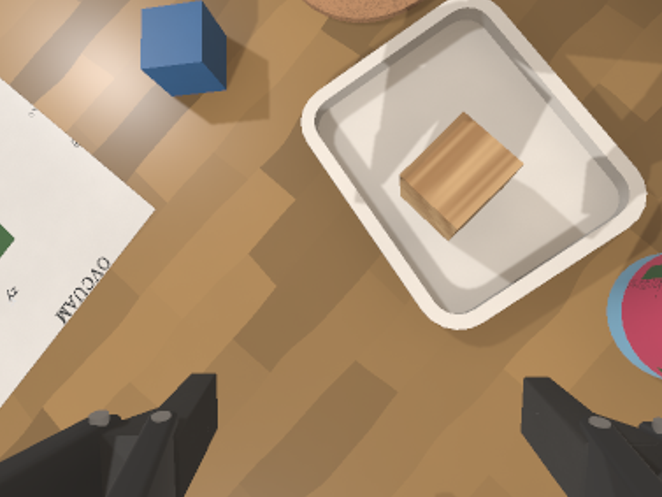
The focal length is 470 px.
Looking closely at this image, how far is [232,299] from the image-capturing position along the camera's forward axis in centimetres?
24.4

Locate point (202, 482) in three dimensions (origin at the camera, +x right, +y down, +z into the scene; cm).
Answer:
(-6.3, 11.5, 23.7)

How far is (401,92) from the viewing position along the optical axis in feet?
0.783

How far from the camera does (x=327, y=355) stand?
23.4 cm

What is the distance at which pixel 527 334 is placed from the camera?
0.221 m

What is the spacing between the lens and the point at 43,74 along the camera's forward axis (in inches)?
10.89

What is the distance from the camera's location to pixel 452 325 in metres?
0.213

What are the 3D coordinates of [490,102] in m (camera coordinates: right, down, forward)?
(0.078, -0.072, 0.231)

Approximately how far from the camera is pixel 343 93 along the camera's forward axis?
238 millimetres

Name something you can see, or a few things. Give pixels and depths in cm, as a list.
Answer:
- block (457, 176): 18.9 cm
- tray (517, 108): 22.9 cm

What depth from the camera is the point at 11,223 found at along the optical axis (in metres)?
0.269
